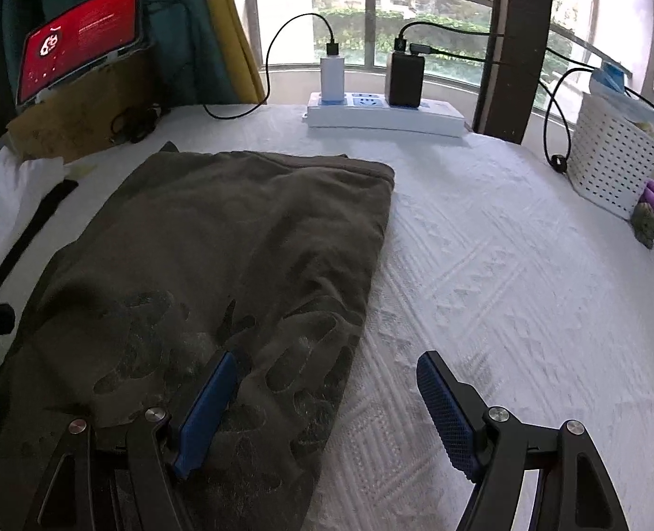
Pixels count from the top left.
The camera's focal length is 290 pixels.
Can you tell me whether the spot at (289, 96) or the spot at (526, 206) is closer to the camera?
spot at (526, 206)
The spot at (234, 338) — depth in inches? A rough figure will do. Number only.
5
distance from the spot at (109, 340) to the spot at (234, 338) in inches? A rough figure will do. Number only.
3
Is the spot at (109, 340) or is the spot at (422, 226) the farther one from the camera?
spot at (422, 226)
